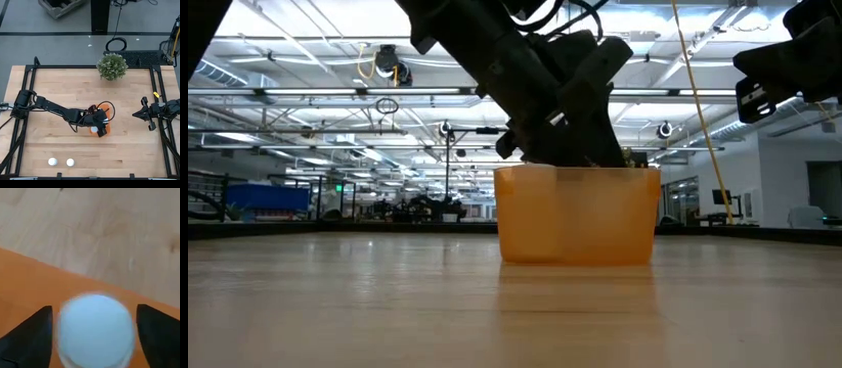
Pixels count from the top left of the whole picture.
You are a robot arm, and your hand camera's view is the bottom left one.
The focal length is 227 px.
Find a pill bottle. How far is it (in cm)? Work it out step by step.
Pixel: (96, 334)
Edge pixels: (58, 340), (135, 340)
Size in pixels = 135 - 58 = 77 px
Real size ~ 3.0 cm
Depth = focal length * real size / size in pixels = 227 * 3.0 / 77 = 8.8 cm
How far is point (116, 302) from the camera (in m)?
0.096
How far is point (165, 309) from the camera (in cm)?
11.4
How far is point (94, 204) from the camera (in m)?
0.228
